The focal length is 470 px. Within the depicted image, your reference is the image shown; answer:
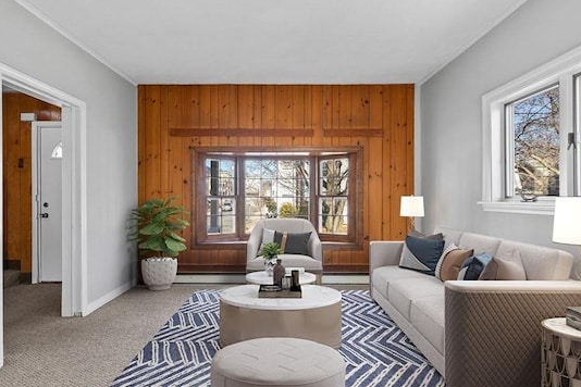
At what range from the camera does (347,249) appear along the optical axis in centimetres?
636

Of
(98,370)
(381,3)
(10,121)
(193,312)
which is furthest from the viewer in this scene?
(10,121)

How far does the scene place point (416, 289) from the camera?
373 cm

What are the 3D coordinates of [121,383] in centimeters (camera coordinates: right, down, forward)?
(-104, 117, 283)

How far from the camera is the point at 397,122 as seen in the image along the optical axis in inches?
251

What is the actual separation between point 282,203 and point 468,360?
170 inches

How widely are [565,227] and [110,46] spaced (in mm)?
4234

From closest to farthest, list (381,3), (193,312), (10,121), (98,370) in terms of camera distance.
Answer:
1. (98,370)
2. (381,3)
3. (193,312)
4. (10,121)

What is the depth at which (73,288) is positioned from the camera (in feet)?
14.7

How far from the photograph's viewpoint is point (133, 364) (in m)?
3.15

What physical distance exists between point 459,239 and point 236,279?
306 centimetres

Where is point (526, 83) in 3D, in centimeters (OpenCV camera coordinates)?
(180, -84, 364)

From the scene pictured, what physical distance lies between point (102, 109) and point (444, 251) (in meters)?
3.86

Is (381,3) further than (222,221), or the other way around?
(222,221)

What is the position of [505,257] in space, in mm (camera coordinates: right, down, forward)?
(1540, 457, 3394)

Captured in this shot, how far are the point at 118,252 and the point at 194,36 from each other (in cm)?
271

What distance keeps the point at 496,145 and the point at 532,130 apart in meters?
0.46

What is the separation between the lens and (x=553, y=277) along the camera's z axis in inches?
115

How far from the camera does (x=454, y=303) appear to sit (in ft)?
8.53

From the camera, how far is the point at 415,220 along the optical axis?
638 centimetres

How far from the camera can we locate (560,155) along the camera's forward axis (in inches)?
130

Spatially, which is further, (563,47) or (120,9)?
(120,9)

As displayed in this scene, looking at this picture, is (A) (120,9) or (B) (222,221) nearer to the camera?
(A) (120,9)
